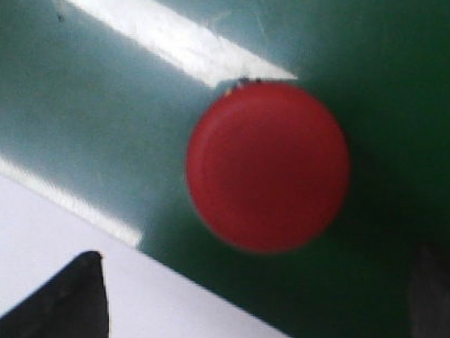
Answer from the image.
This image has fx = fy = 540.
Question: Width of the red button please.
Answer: 0.042 meters

